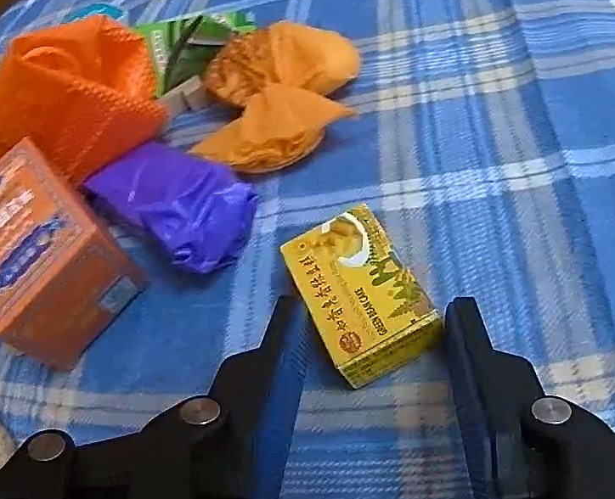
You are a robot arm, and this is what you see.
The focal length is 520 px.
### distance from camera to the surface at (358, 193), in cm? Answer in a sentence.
The z-distance from the camera to the surface at (358, 193) is 16.5cm.

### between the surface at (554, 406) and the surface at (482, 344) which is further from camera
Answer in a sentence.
Given the surface at (554, 406) and the surface at (482, 344), the farther one from the lens is the surface at (482, 344).

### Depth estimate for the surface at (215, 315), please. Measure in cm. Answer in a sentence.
The surface at (215, 315) sits 15.7cm from the camera.

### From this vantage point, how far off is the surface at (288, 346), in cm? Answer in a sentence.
Along the camera's viewing axis, the surface at (288, 346) is 10.6cm out.

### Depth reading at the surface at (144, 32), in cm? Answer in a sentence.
The surface at (144, 32) is at a depth of 24.5cm.

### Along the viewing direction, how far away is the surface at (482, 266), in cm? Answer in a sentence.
In this image, the depth of the surface at (482, 266) is roughly 13.6cm.

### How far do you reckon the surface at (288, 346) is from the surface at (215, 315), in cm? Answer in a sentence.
The straight-line distance between the surface at (288, 346) and the surface at (215, 315) is 5.6cm.

